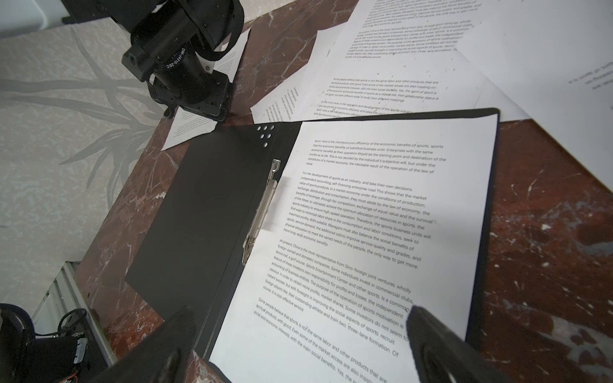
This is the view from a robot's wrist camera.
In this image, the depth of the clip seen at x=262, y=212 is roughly 25.4 cm.
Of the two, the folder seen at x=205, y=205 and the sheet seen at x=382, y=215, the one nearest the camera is the sheet.
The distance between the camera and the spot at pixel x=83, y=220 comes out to 57.9 cm.
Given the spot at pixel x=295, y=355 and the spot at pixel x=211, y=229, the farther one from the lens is the spot at pixel x=211, y=229.
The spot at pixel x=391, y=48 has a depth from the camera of 28.4 cm.
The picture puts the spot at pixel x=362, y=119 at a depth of 26.2 cm.
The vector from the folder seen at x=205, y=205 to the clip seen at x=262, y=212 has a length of 14.8 cm.
